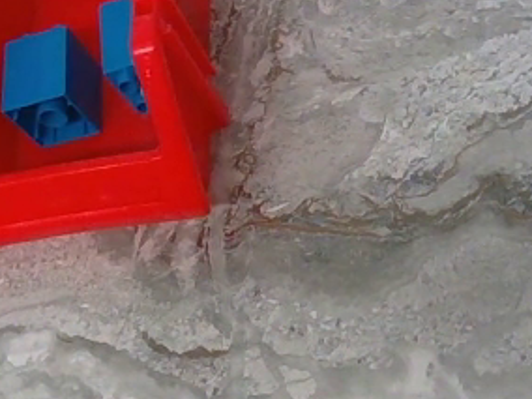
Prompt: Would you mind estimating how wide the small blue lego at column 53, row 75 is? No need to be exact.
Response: 4 centimetres.

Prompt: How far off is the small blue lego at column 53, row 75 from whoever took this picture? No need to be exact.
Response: 32 centimetres.

